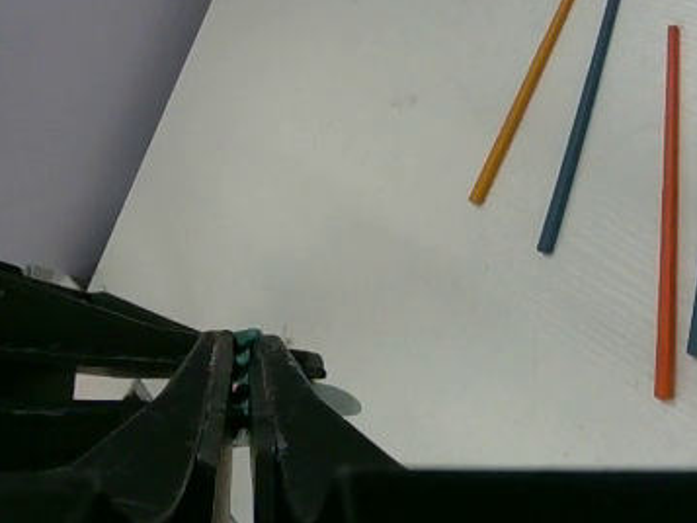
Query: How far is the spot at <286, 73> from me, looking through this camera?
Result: about 61.1 cm
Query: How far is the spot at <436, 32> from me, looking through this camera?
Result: about 51.5 cm
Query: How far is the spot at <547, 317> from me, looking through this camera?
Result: about 43.5 cm
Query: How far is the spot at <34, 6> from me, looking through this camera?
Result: about 65.1 cm
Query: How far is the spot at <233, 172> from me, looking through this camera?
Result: about 63.8 cm
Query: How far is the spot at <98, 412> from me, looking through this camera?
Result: about 16.6 cm
